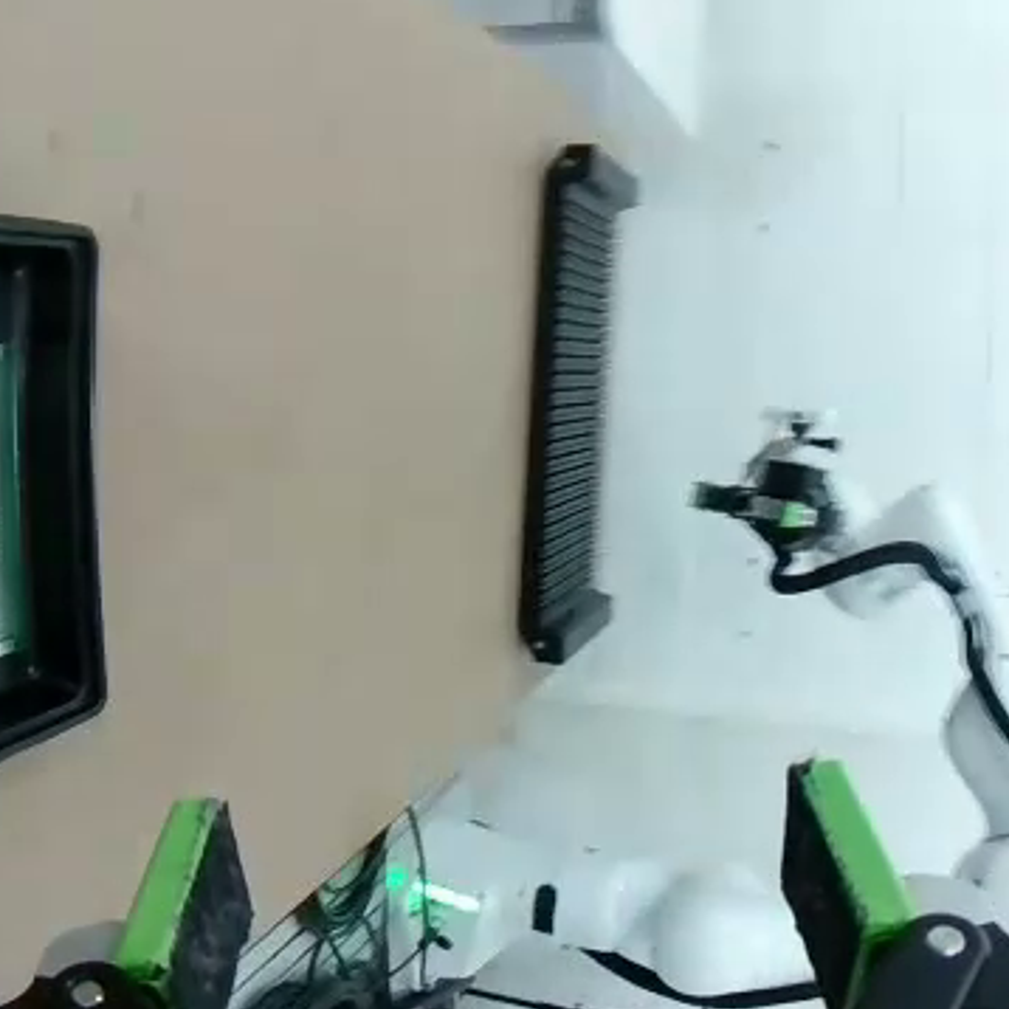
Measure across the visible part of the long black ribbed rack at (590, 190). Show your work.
True size ≈ 47.4 cm
Opposite edges: (561, 661), (593, 146)
Size in pixels = sqrt((593 - 561)^2 + (661 - 146)^2) = 516 px
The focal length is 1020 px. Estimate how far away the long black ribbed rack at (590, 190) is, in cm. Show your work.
Distance = focal length * true size / size in pixels = 1020 * 47.4 / 516 = 93.7 cm
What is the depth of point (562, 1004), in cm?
219.1
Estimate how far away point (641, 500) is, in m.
2.149
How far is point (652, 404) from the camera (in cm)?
212.8
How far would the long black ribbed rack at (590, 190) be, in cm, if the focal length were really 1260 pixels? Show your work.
Distance = focal length * true size / size in pixels = 1260 * 47.4 / 516 = 115.7 cm
